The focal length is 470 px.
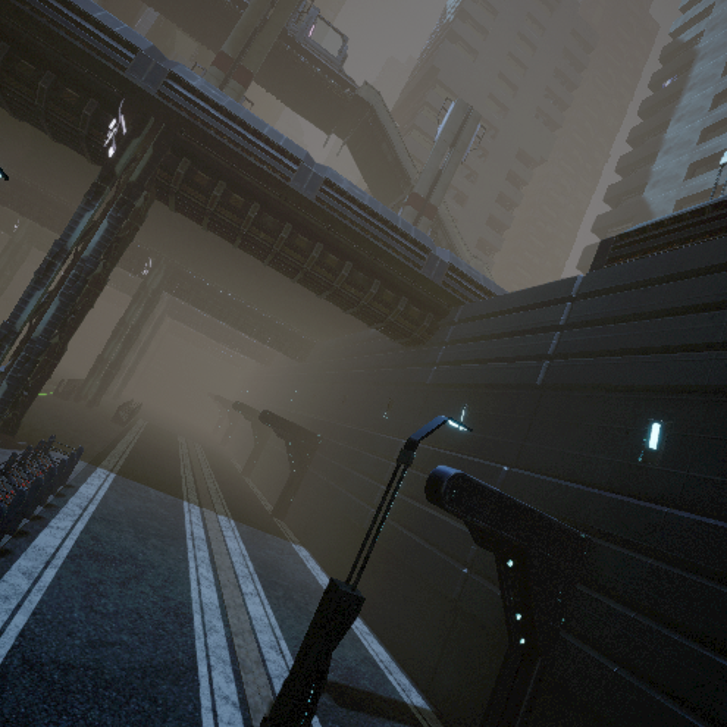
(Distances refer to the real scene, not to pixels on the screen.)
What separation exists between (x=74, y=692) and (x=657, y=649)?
8604 mm

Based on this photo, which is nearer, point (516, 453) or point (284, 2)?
point (516, 453)

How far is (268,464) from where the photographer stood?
112 ft

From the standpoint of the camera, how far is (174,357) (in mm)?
70386

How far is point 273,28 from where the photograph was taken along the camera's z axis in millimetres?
28387

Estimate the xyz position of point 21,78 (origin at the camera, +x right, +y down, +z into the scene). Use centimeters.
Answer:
(-1069, -889, 1470)

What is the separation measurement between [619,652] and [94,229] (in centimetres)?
2017

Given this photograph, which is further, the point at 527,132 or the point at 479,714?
the point at 527,132

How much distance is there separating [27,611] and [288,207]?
46.2ft

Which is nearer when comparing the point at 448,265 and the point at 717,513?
the point at 717,513

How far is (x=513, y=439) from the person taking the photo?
12975 millimetres

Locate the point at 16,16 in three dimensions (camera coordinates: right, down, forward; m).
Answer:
(-10.46, -10.45, 14.24)

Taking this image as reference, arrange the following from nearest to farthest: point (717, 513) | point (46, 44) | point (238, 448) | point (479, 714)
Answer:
point (717, 513) < point (479, 714) < point (46, 44) < point (238, 448)

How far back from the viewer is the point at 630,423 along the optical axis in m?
10.1

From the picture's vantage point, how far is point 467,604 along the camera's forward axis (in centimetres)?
1120

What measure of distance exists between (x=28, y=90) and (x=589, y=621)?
20.7m

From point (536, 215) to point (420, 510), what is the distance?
7538 centimetres

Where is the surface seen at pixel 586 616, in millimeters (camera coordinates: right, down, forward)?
(4113, 4663, 8640)

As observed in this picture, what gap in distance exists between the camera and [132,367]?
4717cm

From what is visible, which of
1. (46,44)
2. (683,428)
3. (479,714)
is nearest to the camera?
(683,428)

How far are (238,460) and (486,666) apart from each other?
36.8m

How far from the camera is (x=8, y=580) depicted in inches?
312

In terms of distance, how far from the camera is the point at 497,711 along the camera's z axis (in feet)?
28.1
